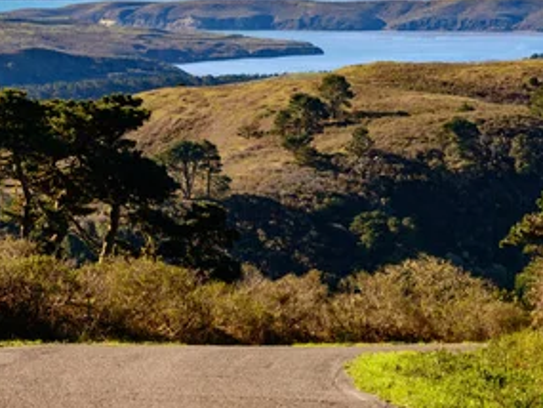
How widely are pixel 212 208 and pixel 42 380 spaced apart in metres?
29.9

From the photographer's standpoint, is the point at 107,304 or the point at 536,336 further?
the point at 107,304

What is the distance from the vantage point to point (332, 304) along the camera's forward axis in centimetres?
3277

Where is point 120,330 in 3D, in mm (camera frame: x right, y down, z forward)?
(-3975, 3361, 26309)

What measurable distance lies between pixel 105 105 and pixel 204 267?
8327 millimetres

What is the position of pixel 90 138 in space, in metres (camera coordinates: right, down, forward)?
(-8.00, -2.92, 43.94)

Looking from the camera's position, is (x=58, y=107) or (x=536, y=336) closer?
(x=536, y=336)

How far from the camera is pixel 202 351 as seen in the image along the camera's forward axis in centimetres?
2167

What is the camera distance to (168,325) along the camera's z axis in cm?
2728

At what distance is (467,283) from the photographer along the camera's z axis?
3993 centimetres

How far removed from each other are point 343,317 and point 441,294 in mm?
6435

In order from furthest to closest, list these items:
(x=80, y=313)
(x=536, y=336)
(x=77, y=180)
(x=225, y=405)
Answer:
(x=77, y=180)
(x=80, y=313)
(x=536, y=336)
(x=225, y=405)

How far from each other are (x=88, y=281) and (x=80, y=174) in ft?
54.0

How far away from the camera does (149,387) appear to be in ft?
53.0

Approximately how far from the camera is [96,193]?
42939 millimetres

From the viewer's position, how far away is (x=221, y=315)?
28668mm

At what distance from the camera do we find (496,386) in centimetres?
1514

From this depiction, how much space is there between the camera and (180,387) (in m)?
16.3

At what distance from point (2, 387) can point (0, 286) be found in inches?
391

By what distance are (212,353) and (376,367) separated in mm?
4478

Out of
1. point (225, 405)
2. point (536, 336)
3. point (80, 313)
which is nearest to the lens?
point (225, 405)

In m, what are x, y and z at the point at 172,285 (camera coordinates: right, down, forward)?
(-2.87, 2.36, 28.77)
